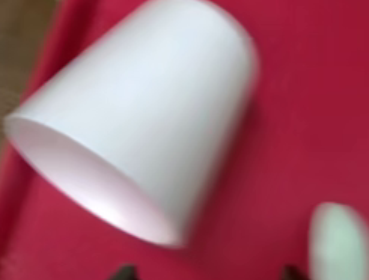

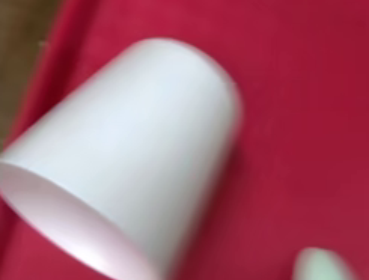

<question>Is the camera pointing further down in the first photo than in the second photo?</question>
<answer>Yes</answer>
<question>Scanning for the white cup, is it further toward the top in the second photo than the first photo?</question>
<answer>No</answer>
